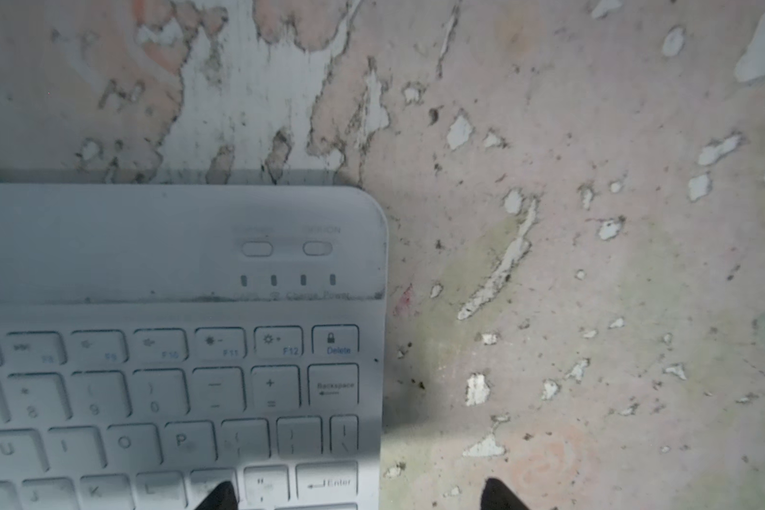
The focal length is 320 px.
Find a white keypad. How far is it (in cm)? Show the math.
Position in the image: (158, 345)
Edges: (132, 346), (186, 346)
Size in the image = 186 − 132 = 54 px
Actual size ≈ 1.5 cm
Depth = focal length × actual size / size in the image = 320 × 1.5 / 54 = 8.9 cm
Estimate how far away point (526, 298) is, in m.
0.11
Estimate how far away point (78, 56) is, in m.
0.08
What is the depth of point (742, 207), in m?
0.10
